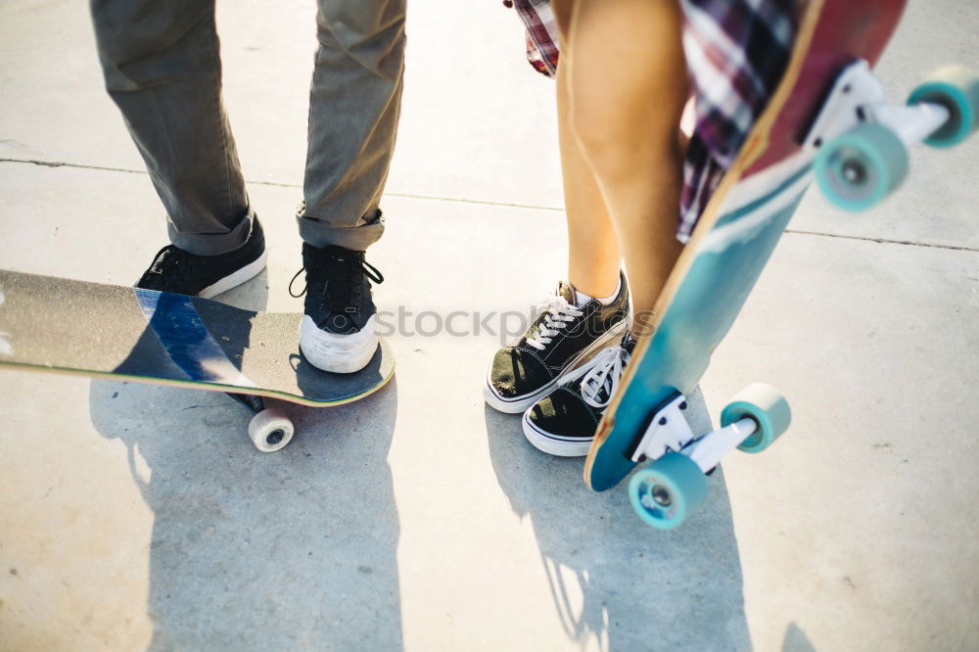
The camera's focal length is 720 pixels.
Input: Which sits closer to the camera, the skateboard truck located at 699,453 or the black sneaker located at 552,347, in this frame?
Output: The skateboard truck sits closer.
